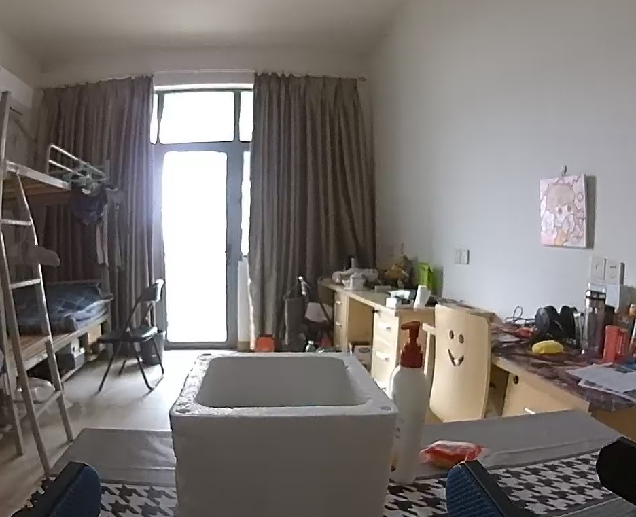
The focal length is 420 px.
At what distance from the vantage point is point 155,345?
3179 mm

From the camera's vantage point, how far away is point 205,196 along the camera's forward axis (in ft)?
12.862

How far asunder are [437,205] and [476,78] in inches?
36.33

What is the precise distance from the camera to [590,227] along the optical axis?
1.421 metres

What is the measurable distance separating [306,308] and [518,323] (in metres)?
2.034

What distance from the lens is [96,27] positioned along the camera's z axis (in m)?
3.033

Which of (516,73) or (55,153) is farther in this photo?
(55,153)

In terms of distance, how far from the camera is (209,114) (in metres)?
3.937

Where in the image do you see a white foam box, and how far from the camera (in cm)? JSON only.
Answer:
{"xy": [280, 473], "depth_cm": 28.0}

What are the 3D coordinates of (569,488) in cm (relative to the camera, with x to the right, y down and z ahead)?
(34.5, 27.7, 41.7)

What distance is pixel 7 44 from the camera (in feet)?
8.755

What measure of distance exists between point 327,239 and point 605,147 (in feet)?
9.437

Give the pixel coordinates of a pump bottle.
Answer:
(408, 405)

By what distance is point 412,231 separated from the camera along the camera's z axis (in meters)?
3.197

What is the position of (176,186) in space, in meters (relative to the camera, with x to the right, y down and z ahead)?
(-1.337, -0.732, 3.859)

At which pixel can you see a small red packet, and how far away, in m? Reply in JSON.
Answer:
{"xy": [452, 451], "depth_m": 0.497}

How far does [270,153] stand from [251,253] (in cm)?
97.2

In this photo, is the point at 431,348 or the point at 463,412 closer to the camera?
the point at 463,412

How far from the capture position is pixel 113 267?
3.479m

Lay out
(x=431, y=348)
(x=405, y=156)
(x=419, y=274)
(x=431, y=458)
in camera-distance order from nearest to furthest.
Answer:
(x=431, y=458) → (x=431, y=348) → (x=419, y=274) → (x=405, y=156)
